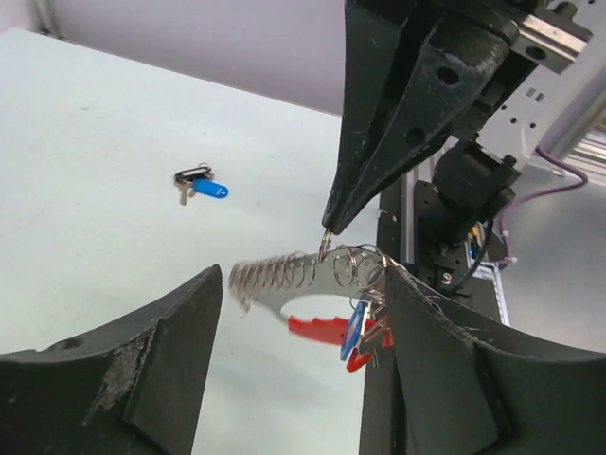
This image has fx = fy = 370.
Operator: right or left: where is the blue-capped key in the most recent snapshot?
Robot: left
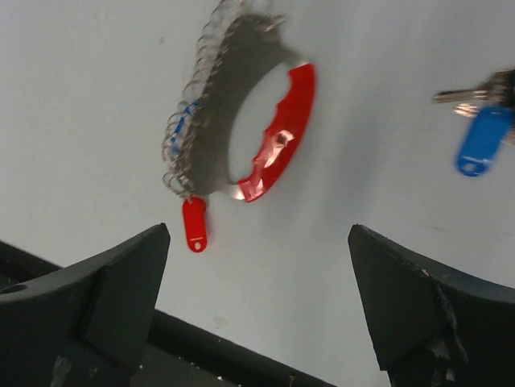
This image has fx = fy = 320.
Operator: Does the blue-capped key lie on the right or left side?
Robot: right
